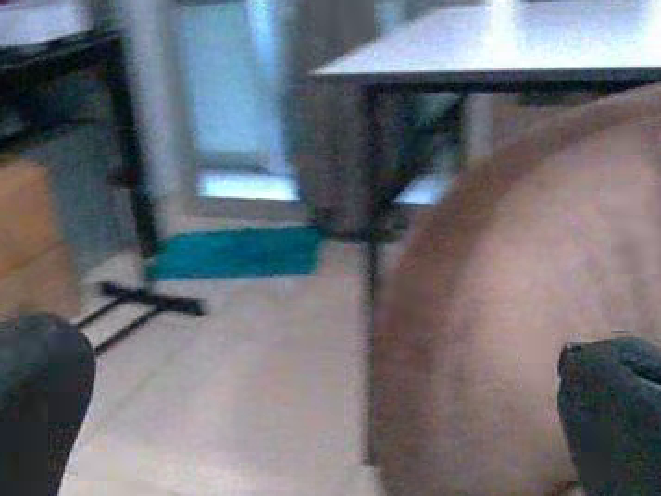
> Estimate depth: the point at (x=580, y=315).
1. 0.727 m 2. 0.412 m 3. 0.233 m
1.
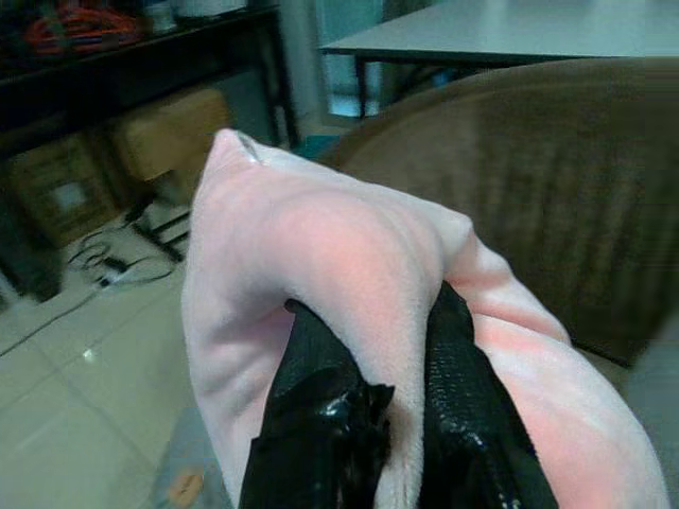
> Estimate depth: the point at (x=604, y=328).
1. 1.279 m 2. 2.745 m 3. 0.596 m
3.
